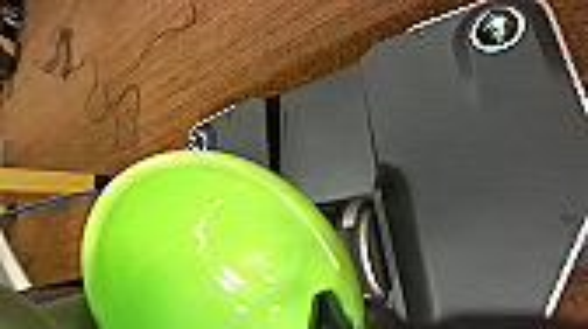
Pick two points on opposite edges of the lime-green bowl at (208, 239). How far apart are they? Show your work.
Physical size ≈ 11.1 cm
Endpoints: (85, 239), (337, 239)
Size in the image = 337 − 85 = 252 px
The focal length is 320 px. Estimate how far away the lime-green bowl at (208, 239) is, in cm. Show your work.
Distance from the camera = focal length × physical size / size in the image = 320 × 11.1 / 252 = 14.1 cm
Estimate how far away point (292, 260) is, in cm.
14.7
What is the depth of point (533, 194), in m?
0.352
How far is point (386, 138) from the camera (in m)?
0.442
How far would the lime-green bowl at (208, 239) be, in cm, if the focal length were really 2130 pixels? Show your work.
Distance from the camera = focal length × physical size / size in the image = 2130 × 11.1 / 252 = 93.8 cm
